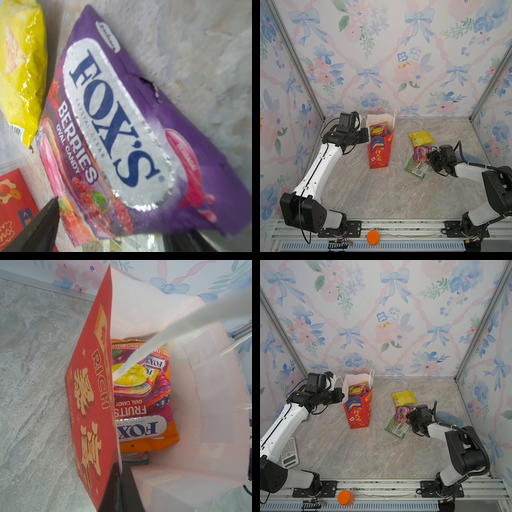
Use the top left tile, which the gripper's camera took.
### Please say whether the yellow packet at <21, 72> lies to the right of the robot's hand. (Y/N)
N

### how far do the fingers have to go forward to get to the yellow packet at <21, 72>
7.0 centimeters

